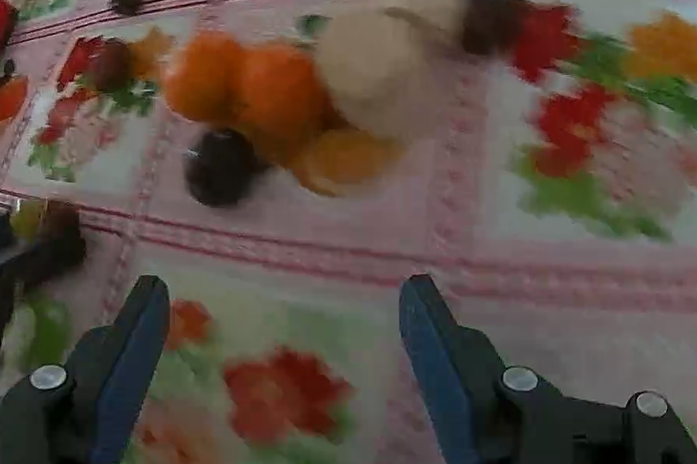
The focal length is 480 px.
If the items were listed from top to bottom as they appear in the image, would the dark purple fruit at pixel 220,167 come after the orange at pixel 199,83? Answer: yes
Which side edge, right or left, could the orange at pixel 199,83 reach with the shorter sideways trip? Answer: left
